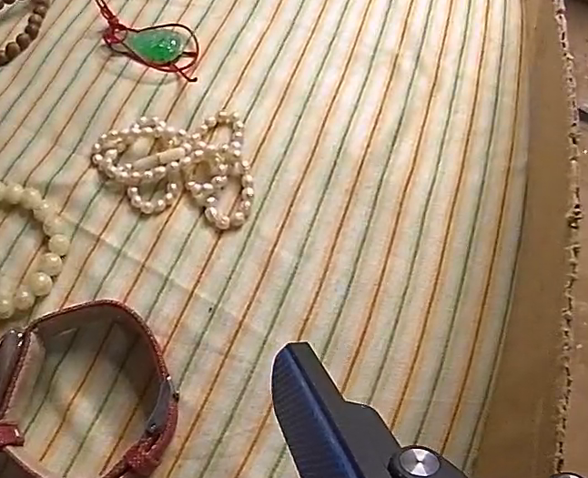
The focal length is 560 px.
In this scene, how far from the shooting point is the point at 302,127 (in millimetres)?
203

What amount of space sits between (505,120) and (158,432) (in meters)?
0.171

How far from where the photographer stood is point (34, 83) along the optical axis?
0.671 ft

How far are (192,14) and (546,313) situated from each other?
7.19 inches

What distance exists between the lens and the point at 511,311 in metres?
0.175

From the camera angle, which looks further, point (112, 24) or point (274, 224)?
point (112, 24)

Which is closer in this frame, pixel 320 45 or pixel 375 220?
pixel 375 220

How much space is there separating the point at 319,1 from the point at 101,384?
180mm

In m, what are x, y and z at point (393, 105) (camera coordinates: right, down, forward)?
(0.040, -0.050, 0.211)

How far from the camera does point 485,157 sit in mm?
204

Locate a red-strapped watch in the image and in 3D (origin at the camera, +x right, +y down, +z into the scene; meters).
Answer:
[88,402], at (-0.060, 0.051, 0.158)

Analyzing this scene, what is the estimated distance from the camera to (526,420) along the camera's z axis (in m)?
0.125

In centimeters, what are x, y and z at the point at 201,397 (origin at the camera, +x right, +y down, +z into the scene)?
(-2.6, 4.7, 16.2)

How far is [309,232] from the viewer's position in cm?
18.6

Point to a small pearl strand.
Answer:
(179, 170)

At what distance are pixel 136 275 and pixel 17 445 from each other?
0.218ft

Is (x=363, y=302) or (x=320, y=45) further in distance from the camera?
(x=320, y=45)

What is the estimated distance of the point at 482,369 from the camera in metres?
0.172

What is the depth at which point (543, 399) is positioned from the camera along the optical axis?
0.117 m
